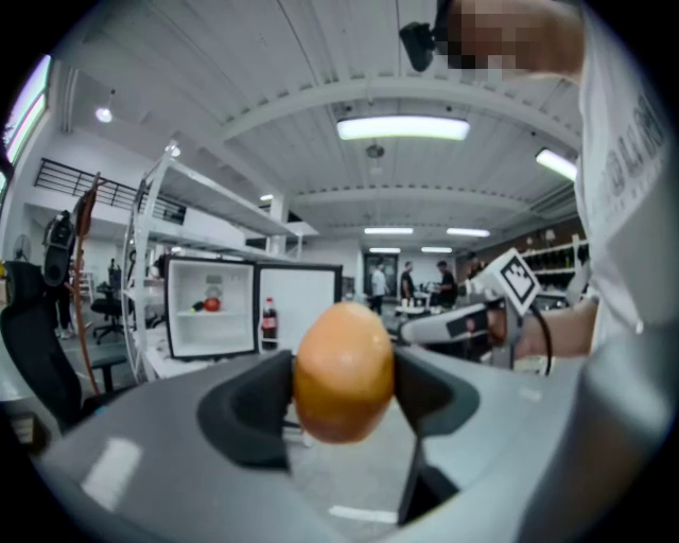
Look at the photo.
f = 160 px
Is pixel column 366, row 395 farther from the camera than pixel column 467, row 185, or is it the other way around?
pixel column 467, row 185
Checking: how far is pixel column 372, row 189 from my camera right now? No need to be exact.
about 2.7 metres
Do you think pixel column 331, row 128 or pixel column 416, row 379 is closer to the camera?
pixel column 416, row 379
